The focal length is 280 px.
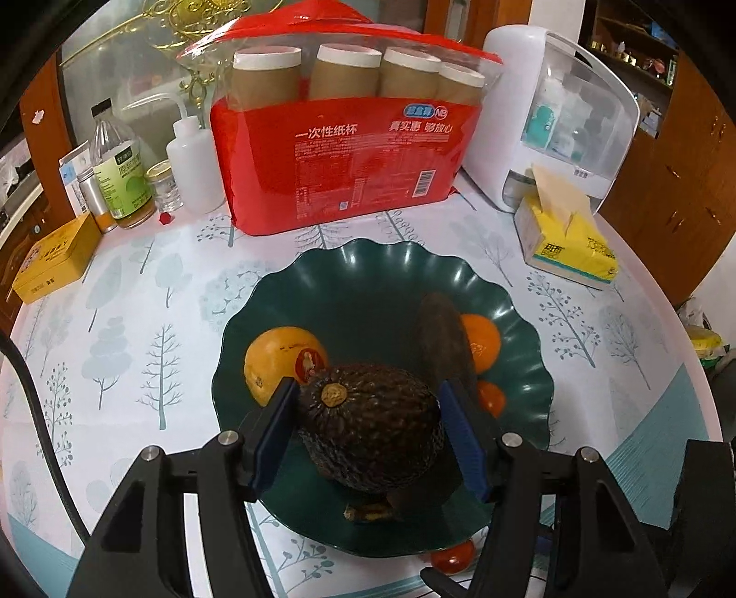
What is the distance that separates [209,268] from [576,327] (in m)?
0.391

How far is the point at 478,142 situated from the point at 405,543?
0.452 metres

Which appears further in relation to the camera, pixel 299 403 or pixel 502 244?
pixel 502 244

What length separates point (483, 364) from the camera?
0.178m

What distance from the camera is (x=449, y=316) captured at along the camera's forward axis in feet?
0.544

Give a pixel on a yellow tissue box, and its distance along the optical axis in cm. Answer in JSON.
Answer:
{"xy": [566, 244], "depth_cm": 25.5}

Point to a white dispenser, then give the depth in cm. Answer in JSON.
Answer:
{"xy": [552, 120], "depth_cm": 29.2}

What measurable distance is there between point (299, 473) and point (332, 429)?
84mm

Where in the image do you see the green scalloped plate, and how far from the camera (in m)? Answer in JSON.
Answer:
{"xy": [368, 258], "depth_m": 0.246}

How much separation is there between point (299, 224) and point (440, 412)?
0.247m

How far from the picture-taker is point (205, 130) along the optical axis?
0.245 metres

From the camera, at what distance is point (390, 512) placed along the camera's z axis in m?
0.130

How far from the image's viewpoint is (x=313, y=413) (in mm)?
96

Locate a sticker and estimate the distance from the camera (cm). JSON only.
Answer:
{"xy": [309, 364], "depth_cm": 15.1}

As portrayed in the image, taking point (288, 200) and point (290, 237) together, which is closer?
point (288, 200)

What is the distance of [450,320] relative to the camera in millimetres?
164

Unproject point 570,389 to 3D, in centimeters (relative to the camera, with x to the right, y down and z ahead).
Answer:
(18.7, 7.2, 20.3)

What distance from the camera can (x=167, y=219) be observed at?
292mm

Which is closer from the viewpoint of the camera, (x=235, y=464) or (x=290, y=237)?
(x=235, y=464)

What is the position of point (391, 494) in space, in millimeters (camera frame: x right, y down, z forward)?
(14, 102, 134)

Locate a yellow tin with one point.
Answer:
(55, 258)

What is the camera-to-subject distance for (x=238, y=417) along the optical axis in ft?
0.505
